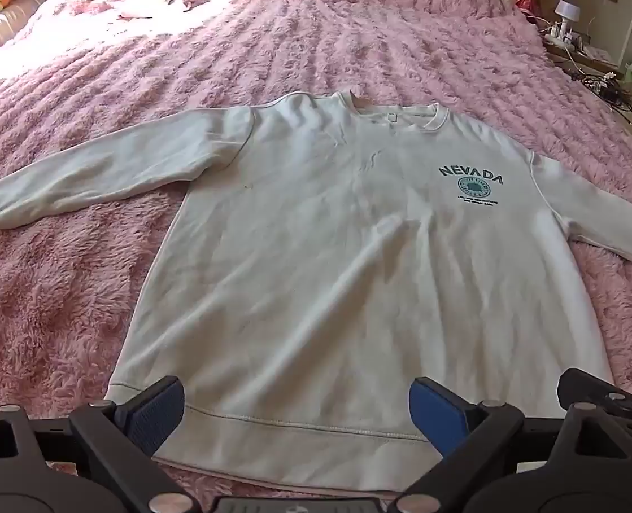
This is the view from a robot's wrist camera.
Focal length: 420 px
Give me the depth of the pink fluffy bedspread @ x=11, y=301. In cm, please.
34.4

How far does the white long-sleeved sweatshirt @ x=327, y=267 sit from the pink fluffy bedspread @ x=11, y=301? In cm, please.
32.8

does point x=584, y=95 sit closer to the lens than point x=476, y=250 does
nope

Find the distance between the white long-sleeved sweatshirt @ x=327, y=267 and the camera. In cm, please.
42.2

